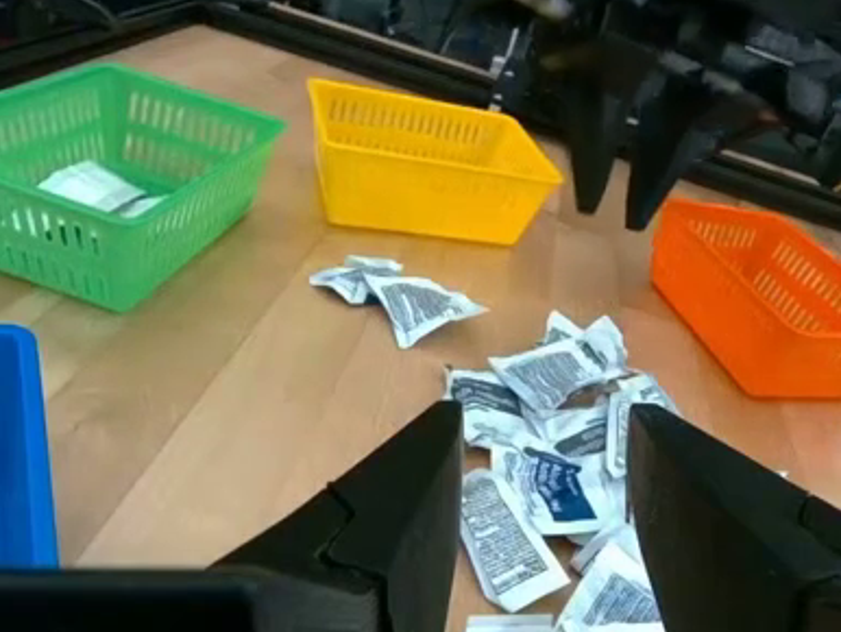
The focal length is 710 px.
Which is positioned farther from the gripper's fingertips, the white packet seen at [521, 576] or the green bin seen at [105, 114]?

The green bin.

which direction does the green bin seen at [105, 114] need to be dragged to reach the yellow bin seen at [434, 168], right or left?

Right.

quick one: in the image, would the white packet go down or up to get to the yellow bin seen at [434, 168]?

Up.

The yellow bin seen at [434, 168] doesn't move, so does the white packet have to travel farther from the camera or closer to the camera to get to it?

Farther.

